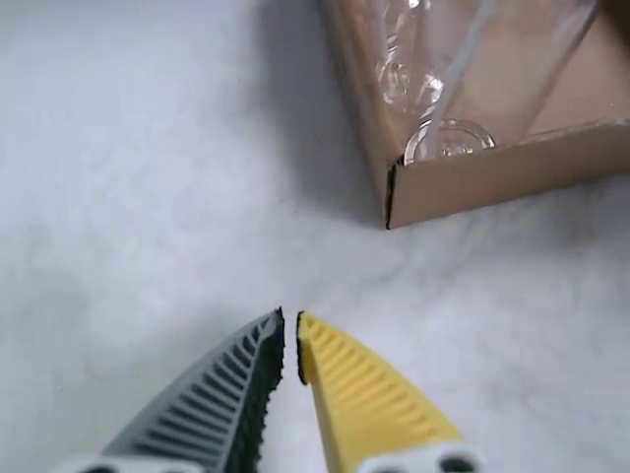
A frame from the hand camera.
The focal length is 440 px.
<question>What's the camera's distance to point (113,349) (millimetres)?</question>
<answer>~176 millimetres</answer>
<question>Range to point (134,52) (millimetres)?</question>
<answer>~226 millimetres</answer>
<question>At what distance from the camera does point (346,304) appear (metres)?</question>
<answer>~0.168 metres</answer>
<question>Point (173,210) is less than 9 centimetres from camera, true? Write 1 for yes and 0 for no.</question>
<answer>0</answer>
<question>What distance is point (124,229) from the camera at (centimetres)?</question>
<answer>~19.5 centimetres</answer>
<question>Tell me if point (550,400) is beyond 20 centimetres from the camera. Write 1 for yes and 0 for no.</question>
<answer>0</answer>
